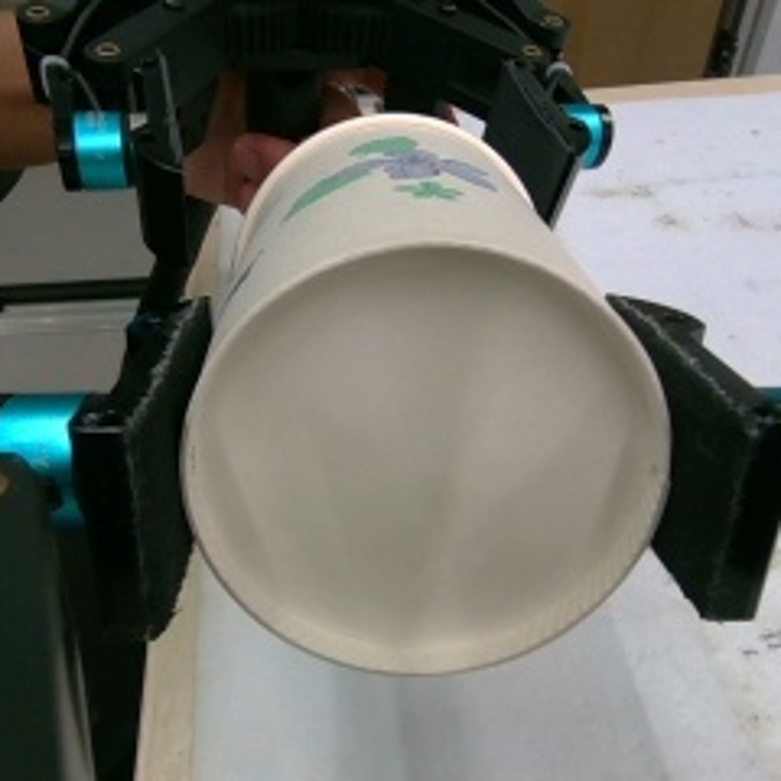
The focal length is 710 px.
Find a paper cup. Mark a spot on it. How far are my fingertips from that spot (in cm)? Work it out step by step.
Where the fingertips would meet: at (407, 430), depth ≈ 11.2 cm
Paper cup: at (424, 431), depth ≈ 8.0 cm
Ahead = object depth - fingertip depth = 8.0 - 11.2 = -3.2 cm
Right of the fingertips ≈ -0.1 cm
Down from the fingertips ≈ -0.2 cm
Total distance = √(ahead² + right² + down²) = √((-3.2)² + (-0.1)² + (-0.2)²) = 3.2 cm
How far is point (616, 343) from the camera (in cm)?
7.7
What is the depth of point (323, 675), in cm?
19.6
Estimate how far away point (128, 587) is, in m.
0.078
